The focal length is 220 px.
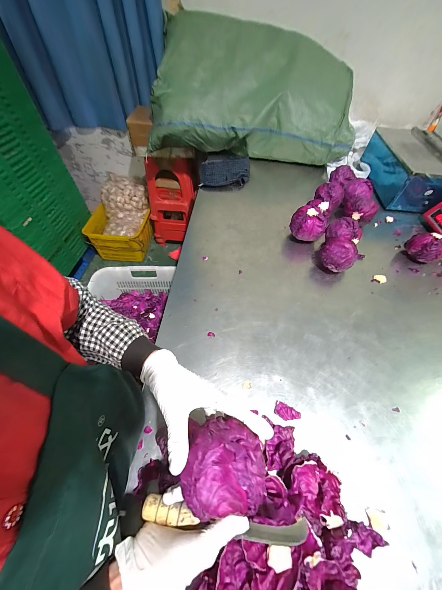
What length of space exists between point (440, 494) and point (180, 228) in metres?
1.79

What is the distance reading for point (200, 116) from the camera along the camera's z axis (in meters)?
1.04

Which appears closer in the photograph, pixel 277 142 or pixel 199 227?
pixel 199 227

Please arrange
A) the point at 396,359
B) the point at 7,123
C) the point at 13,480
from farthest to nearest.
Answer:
the point at 7,123 > the point at 396,359 > the point at 13,480

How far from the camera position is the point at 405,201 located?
2.902 feet

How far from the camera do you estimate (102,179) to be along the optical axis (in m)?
1.83

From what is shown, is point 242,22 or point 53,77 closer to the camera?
point 242,22

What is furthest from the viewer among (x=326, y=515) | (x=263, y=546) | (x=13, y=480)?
(x=326, y=515)

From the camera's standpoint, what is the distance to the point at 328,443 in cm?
44.9

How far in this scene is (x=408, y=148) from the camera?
0.99m

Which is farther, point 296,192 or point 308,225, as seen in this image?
point 296,192

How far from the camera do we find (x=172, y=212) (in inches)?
63.96

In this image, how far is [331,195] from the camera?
842 mm

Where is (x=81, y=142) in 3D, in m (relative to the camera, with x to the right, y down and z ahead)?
(-1.049, -1.148, 1.600)

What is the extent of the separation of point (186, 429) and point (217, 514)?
8.8cm

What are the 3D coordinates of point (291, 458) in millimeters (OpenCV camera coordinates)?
(131, 304, 409)

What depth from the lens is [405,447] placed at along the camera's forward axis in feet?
1.48

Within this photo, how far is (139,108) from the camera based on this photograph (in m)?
1.27

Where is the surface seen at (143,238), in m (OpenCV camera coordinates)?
(-0.620, -0.452, 1.719)

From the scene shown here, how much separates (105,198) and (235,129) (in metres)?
1.16

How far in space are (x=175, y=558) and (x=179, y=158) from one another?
1.62 meters

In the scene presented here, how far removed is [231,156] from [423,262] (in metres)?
1.03

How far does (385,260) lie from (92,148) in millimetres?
2057
